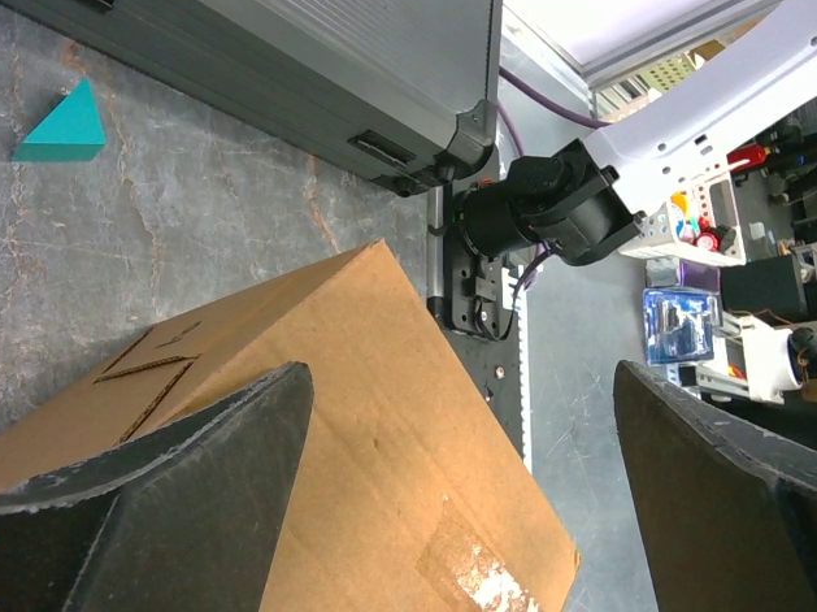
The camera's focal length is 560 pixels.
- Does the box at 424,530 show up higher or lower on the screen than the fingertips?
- The box at 424,530 is lower in the image.
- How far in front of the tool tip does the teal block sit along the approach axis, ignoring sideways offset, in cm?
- Roughly 15.0 centimetres ahead of the tips.
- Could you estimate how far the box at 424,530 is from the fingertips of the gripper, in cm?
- I'd put it at 5.7 centimetres.
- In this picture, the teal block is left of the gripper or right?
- I'd say left.
